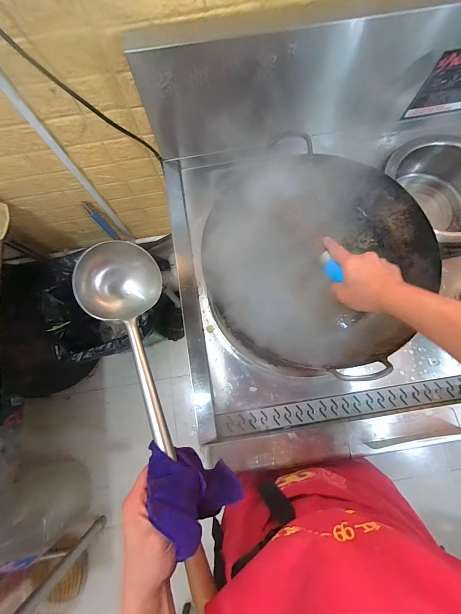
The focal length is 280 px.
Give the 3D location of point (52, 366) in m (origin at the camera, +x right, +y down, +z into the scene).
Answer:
(-0.794, 0.269, 1.243)

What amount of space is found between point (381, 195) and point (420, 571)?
556 millimetres

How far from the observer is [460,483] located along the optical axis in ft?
3.803

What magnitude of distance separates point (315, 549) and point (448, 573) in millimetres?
107

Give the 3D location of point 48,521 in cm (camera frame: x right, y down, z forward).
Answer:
(-60.2, 71.0, 92.2)

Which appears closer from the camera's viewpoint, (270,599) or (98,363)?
(270,599)

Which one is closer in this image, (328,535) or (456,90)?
(328,535)

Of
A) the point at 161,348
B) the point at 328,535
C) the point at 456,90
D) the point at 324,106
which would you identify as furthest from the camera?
the point at 161,348

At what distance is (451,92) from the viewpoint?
620 millimetres

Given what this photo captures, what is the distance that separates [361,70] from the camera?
789mm

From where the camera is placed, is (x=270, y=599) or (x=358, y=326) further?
(x=358, y=326)

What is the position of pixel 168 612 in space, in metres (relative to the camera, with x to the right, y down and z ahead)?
(-0.067, 0.334, 0.303)

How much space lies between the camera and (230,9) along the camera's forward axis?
484 mm

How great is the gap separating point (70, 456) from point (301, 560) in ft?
4.330

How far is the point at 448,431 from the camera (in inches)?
21.21

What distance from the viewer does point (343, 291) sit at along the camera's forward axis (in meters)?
0.421

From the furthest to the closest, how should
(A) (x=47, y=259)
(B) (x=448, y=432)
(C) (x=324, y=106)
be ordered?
1. (A) (x=47, y=259)
2. (C) (x=324, y=106)
3. (B) (x=448, y=432)

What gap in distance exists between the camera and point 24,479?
108.1cm

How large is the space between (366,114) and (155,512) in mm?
1092

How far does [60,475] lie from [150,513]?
3.947 ft

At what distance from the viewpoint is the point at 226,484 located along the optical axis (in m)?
0.385

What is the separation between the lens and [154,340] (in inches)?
50.27

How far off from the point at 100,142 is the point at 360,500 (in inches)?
35.77
